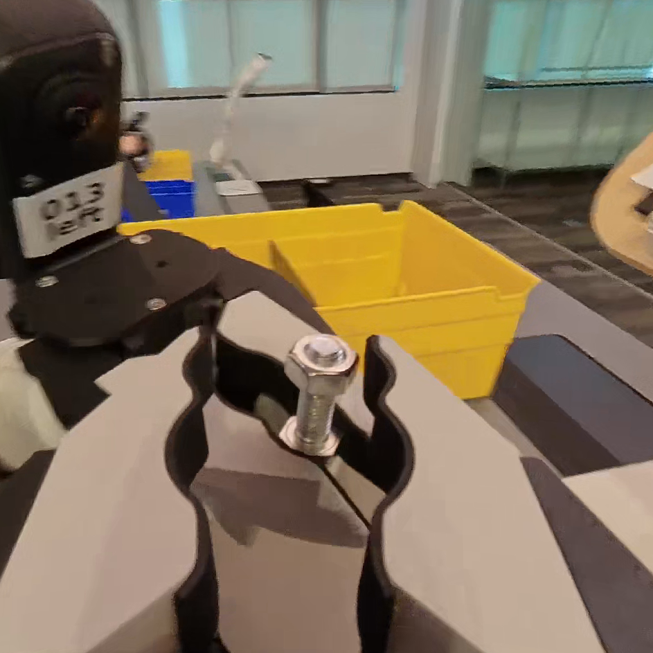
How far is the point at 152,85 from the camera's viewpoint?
15.855 ft

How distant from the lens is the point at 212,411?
15.8cm

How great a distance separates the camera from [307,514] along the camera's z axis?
142 millimetres

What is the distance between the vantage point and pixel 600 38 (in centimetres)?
548.4

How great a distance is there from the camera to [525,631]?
0.209 ft

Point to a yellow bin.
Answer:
[408, 282]

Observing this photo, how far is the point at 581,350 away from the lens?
525 millimetres

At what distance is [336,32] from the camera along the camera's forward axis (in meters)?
5.137

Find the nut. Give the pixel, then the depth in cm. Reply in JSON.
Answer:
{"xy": [320, 365], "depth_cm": 13.6}

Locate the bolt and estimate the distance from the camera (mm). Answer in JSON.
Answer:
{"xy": [314, 411], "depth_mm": 144}
